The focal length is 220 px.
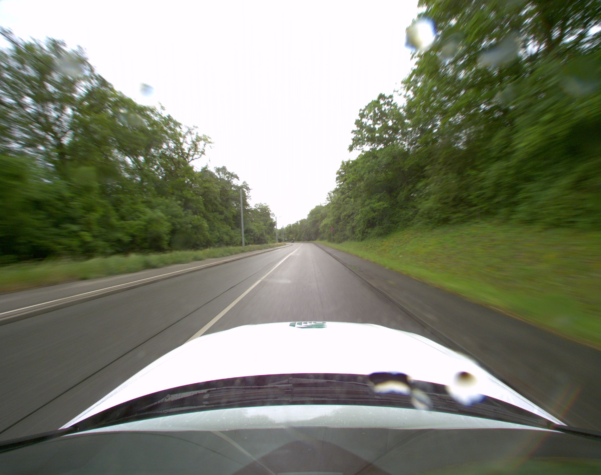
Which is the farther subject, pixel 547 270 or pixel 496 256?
pixel 496 256

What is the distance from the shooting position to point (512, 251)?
24.1 ft

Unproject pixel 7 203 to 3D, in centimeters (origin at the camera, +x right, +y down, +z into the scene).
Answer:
(-1123, -123, 851)

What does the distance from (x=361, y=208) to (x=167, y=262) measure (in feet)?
68.9

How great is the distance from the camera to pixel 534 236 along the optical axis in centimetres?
750

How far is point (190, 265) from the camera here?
44.6ft

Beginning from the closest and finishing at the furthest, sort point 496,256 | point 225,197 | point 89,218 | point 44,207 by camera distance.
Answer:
point 496,256 → point 44,207 → point 89,218 → point 225,197

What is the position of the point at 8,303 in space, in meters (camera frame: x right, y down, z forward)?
(-7.14, 1.59, 5.42)

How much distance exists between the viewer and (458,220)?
1373 centimetres

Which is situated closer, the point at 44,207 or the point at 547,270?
the point at 547,270

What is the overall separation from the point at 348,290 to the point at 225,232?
33789mm

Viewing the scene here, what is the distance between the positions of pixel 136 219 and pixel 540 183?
23.0 metres

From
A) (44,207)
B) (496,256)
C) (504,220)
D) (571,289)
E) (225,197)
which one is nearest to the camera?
(571,289)

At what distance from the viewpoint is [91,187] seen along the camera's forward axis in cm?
1350

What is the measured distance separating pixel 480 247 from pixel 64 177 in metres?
22.7

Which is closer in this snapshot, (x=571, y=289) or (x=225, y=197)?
(x=571, y=289)

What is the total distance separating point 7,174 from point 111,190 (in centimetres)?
1236

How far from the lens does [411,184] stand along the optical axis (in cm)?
2092

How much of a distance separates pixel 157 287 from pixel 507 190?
15.1 metres

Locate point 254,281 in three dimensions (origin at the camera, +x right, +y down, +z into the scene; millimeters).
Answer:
(-1854, 1633, 8259)

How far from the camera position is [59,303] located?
5.25m

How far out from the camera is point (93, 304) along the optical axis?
5500mm

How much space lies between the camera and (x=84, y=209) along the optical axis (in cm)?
1328
